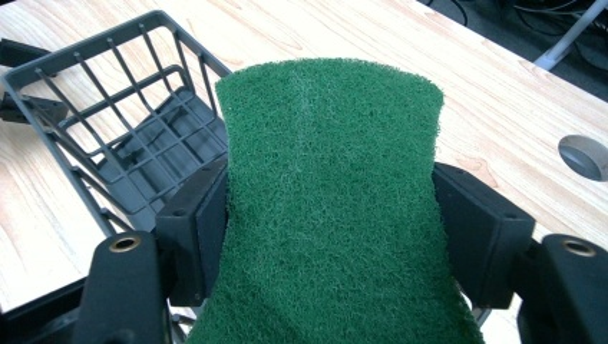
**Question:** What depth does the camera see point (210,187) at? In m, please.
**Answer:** It's about 0.079 m away.

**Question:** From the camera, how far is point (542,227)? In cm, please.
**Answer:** 24.3 cm or so.

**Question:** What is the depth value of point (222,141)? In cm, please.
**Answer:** Point (222,141) sits about 22.2 cm away.

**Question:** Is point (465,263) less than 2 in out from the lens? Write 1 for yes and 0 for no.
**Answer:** 0

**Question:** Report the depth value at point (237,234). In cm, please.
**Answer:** Point (237,234) sits about 8.3 cm away.

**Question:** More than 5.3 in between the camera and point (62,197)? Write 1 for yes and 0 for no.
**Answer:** 1

